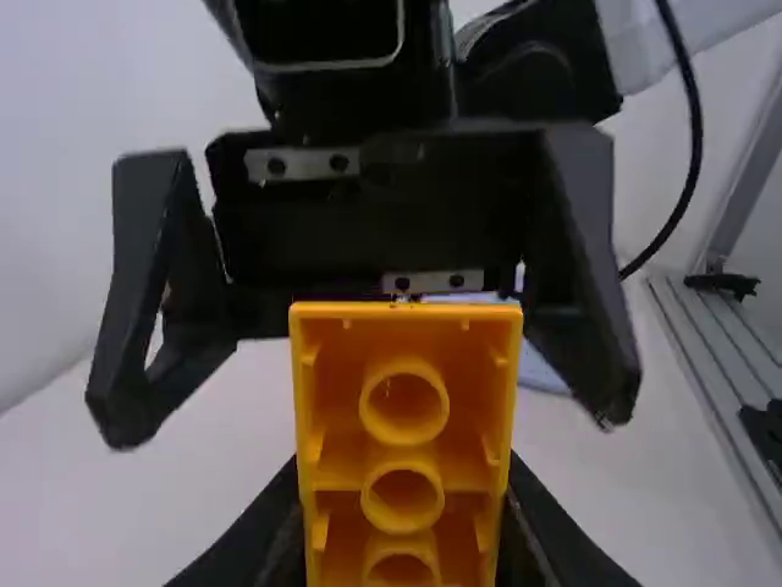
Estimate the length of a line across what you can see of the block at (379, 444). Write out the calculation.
Physical size: about 3.1 cm
Endpoints: (297, 444), (510, 444)
Size in the image = 510 - 297 = 213 px
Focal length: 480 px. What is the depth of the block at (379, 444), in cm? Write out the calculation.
Depth = focal length * physical size / size in the image = 480 * 3.1 / 213 = 7.0 cm
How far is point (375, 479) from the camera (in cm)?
7.6
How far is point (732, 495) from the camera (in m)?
0.451
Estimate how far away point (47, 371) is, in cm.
48.2
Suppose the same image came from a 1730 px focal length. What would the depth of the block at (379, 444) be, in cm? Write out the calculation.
Depth = focal length * physical size / size in the image = 1730 * 3.1 / 213 = 25.2 cm
